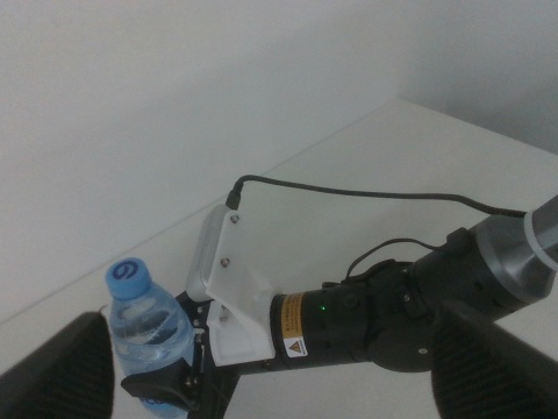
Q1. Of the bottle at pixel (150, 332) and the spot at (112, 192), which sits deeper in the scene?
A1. Of the bottle at pixel (150, 332) and the spot at (112, 192), the one farther from the camera is the spot at (112, 192).

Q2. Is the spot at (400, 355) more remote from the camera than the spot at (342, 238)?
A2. no

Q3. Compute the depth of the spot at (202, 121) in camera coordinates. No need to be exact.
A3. The depth of the spot at (202, 121) is 65 centimetres.

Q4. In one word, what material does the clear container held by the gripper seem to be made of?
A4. Plastic

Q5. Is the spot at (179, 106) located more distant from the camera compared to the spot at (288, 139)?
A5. no

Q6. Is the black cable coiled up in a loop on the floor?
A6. No, it isn't

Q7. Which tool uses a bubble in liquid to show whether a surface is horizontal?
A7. A spirit level

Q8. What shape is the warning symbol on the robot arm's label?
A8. A triangle

